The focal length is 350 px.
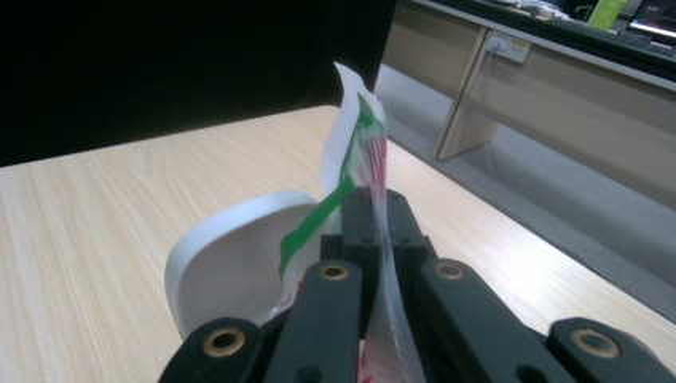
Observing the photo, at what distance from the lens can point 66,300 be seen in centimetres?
27.8

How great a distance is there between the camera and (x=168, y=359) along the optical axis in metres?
0.26

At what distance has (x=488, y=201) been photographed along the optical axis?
1665 mm

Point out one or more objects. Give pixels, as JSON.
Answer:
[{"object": "bag", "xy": [370, 150]}, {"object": "thin film", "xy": [356, 134]}]

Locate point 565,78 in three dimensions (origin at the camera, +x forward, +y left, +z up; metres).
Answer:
(1.302, -0.862, 0.425)

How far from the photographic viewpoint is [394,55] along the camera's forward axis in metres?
1.84

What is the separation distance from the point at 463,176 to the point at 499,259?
4.928ft

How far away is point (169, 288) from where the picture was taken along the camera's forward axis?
0.413ft

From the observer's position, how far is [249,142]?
0.50 meters

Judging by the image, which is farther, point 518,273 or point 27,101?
point 27,101

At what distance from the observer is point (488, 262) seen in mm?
395

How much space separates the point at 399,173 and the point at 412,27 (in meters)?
1.45

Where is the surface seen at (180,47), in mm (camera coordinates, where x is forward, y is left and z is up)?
(739, 336, 309)

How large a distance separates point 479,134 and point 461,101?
39.1 cm

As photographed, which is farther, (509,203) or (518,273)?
(509,203)

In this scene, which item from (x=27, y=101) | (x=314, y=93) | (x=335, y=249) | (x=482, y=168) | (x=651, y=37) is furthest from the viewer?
(x=482, y=168)

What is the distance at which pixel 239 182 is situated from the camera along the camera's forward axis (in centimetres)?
43.1

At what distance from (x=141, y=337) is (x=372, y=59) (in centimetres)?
115.3
